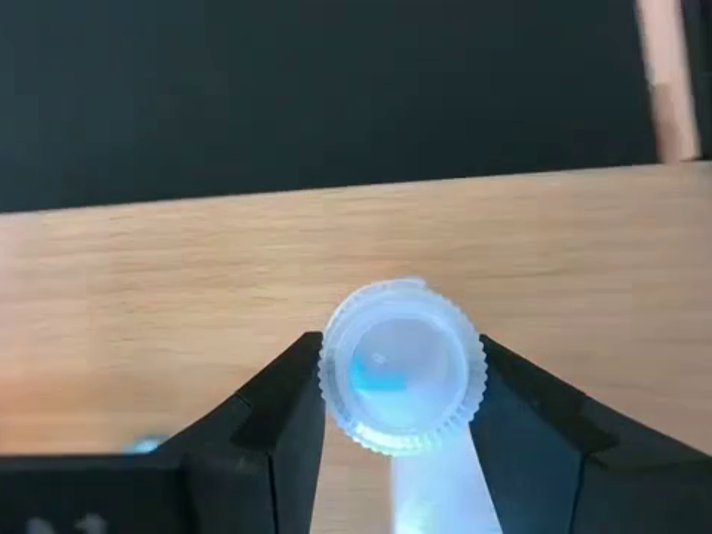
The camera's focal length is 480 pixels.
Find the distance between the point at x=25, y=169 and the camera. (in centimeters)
~19.7 centimeters
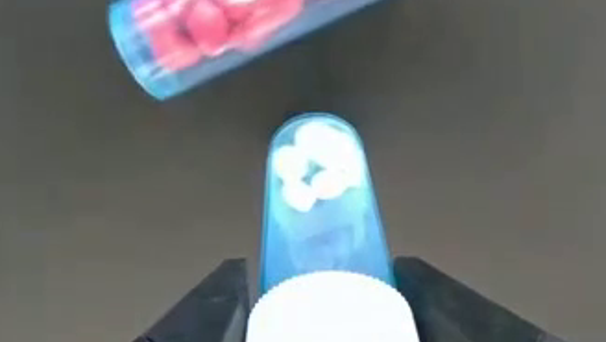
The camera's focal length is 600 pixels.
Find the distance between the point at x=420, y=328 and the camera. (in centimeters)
~8.9 centimeters
